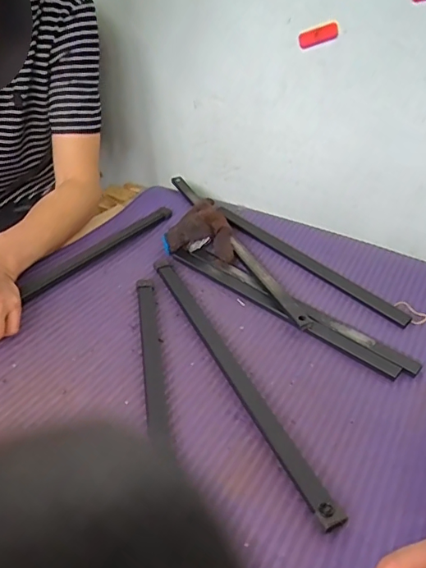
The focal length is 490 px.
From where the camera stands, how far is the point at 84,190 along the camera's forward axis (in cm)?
86.0

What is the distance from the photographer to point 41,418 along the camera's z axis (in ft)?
1.657

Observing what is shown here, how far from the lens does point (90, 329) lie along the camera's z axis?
63.6 centimetres

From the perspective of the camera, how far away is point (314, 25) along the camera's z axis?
0.781m

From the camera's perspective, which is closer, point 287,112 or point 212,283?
point 212,283

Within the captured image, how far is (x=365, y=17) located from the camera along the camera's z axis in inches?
28.32

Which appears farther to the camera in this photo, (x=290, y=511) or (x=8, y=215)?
(x=8, y=215)

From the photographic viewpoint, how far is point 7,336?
1.951 ft

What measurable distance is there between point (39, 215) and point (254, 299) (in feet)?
1.132

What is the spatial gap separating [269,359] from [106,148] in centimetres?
71.4

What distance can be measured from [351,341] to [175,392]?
0.243 metres

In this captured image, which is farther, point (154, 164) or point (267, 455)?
point (154, 164)

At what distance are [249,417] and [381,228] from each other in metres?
0.513

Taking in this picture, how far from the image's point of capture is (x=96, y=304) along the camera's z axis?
680 mm

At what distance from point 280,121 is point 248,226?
18.8cm

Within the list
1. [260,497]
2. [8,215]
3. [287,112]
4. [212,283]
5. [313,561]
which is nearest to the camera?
[313,561]

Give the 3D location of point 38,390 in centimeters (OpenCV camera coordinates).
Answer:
(-19.5, 11.9, 54.0)

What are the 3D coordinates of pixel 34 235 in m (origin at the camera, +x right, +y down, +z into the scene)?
(-0.260, -0.069, 0.724)

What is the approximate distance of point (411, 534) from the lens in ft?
1.314

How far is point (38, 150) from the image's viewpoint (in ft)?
3.023

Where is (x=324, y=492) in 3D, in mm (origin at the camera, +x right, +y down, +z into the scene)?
(102, 191, 430)

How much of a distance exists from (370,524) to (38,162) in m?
0.833

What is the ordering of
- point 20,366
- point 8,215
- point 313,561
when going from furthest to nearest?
point 8,215
point 20,366
point 313,561
